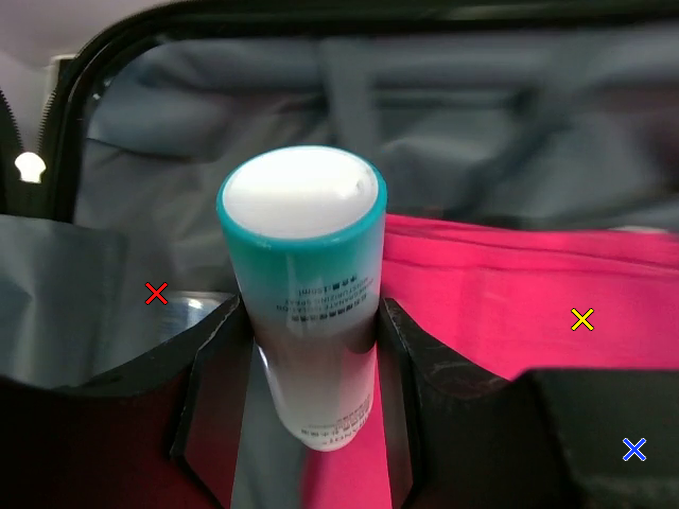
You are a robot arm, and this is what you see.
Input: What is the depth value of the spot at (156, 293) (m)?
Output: Its depth is about 0.290 metres.
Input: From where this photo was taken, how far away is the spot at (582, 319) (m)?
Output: The camera is 0.203 metres from the spot at (582, 319).
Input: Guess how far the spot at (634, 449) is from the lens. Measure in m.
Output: Roughly 0.030 metres.
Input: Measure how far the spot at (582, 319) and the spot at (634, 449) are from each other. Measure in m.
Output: Around 0.201 metres, point to point.
